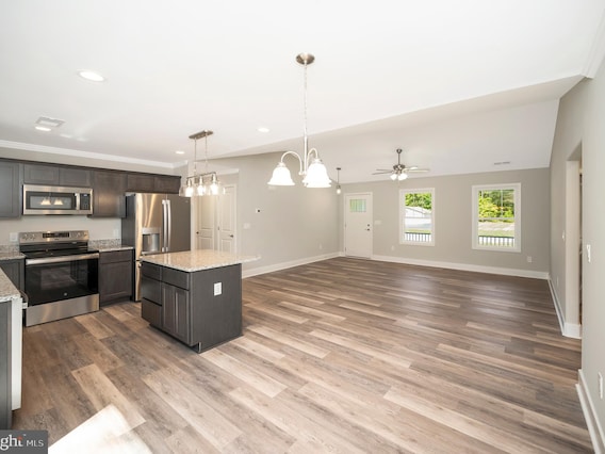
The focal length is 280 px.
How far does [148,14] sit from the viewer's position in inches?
59.3

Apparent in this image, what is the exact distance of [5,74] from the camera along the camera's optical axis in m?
2.20

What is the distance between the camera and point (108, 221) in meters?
4.93

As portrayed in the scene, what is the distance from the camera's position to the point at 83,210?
443 centimetres

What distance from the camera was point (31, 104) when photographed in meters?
2.81

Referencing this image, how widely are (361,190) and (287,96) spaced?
6.47m

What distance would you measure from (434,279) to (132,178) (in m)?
6.16

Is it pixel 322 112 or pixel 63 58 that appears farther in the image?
pixel 322 112

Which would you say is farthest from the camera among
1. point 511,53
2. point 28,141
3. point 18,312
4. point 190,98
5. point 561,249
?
point 28,141

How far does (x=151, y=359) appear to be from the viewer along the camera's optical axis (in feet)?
9.34

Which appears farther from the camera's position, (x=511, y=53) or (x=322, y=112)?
(x=322, y=112)

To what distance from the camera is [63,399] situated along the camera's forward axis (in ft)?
7.46

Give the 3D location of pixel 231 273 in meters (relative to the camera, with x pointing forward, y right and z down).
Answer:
(3.28, -0.80, 0.54)

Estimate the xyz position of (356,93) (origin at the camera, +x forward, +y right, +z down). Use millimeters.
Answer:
(2466, 486, -1184)

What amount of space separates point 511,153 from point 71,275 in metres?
7.82

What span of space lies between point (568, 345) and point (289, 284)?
13.9ft

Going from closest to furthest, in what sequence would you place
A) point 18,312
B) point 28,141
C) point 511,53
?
point 511,53, point 18,312, point 28,141

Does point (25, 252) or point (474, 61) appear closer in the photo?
point (474, 61)

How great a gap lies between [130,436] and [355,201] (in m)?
7.91

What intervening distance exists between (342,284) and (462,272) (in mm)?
3208

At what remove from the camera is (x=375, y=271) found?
22.6 feet

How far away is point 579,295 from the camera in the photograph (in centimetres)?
323

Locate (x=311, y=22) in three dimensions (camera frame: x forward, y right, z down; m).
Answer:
(1.54, 0.06, -1.12)
